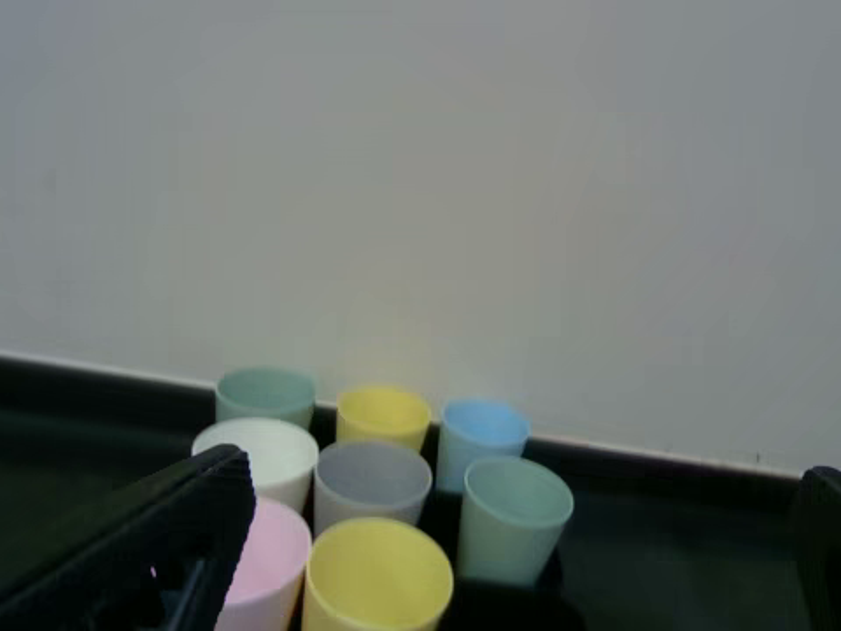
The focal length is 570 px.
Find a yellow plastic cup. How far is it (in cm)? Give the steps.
Location: (377, 567)
Edges: (305, 574), (452, 574)
Span in pixels = 452 - 305 = 147 px
Real span ≈ 7.8 cm
Depth = focal length * real span / span in pixels = 570 * 7.8 / 147 = 30.2 cm
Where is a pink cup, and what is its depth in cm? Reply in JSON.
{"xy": [261, 598], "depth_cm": 26.6}
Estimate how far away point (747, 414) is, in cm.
57.3
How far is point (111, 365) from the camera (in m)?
0.519
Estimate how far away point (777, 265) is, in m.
0.528
